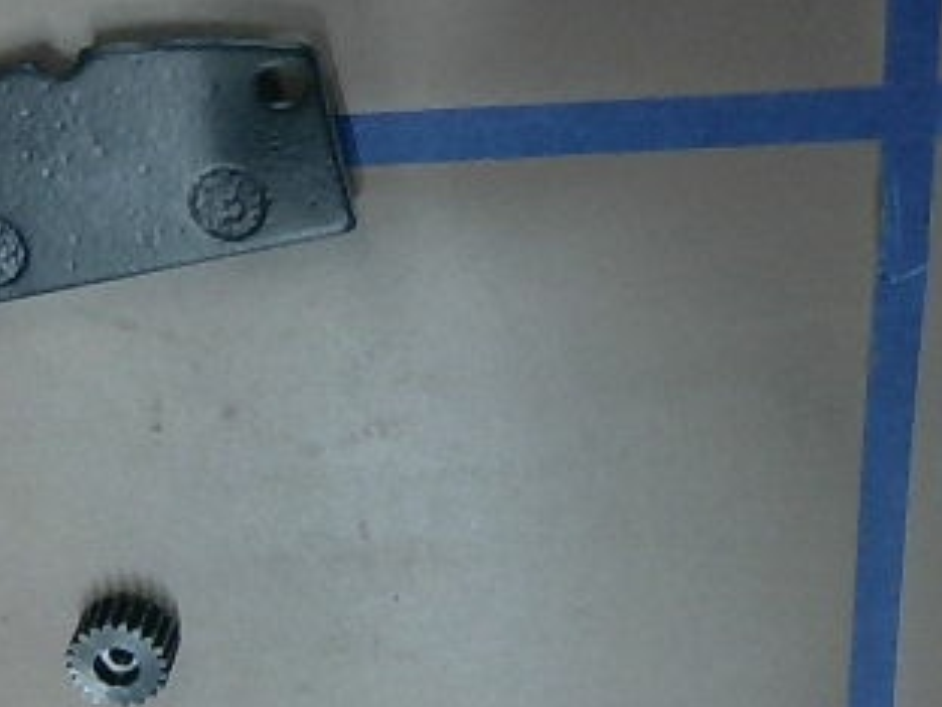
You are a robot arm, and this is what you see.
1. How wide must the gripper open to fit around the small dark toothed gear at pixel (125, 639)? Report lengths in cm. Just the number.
2.2
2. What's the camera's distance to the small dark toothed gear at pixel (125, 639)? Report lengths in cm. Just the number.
28.8
